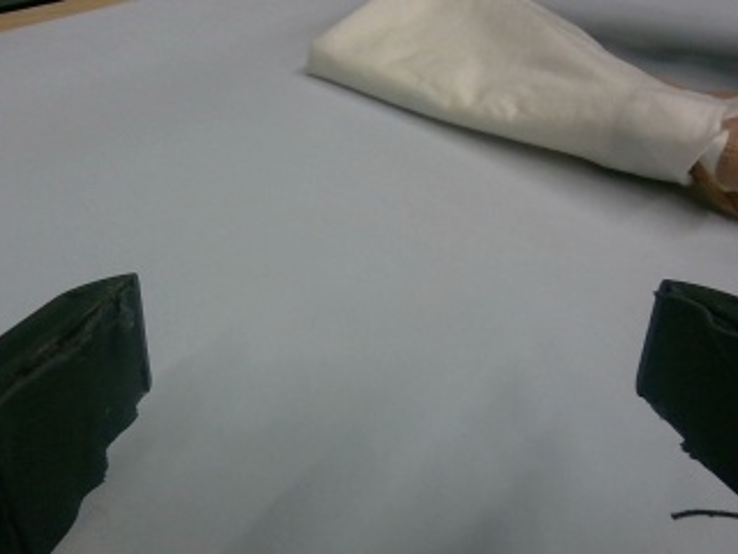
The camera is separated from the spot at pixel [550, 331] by 0.17 m.
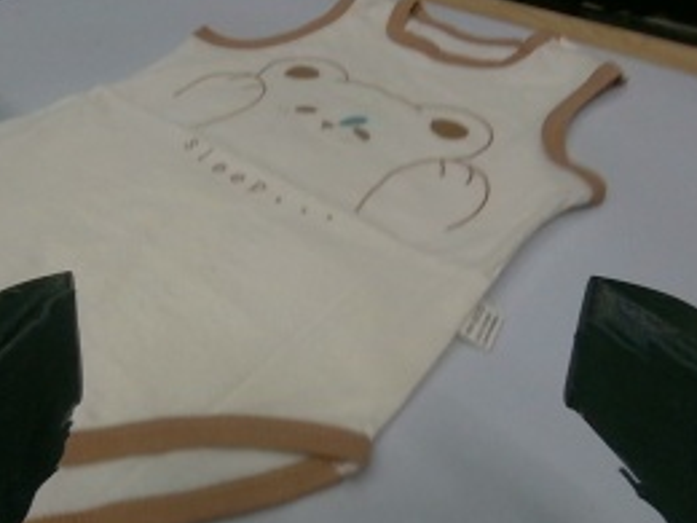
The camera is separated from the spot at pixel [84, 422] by 0.19 m.
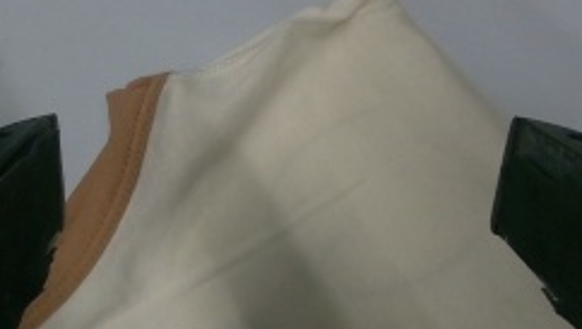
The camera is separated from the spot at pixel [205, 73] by 0.18 m.
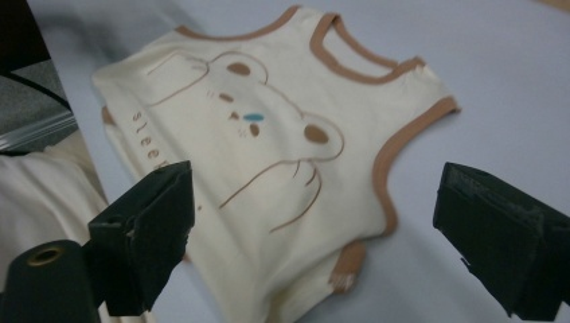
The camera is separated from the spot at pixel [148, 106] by 0.25 m.
